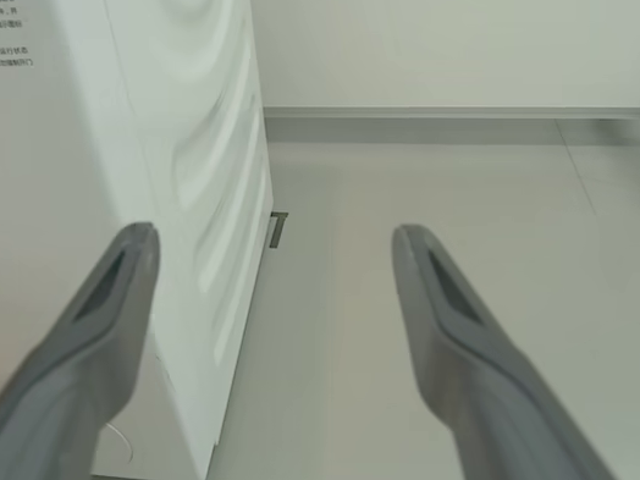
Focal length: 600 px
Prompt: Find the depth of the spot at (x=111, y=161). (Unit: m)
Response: Approx. 0.319 m

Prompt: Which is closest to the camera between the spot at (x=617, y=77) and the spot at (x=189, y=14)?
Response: The spot at (x=189, y=14)

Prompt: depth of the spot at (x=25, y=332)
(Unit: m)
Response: Approx. 0.394 m

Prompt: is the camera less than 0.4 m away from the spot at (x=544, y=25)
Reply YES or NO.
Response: NO

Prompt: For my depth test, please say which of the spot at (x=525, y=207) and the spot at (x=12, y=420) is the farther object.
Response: The spot at (x=525, y=207)

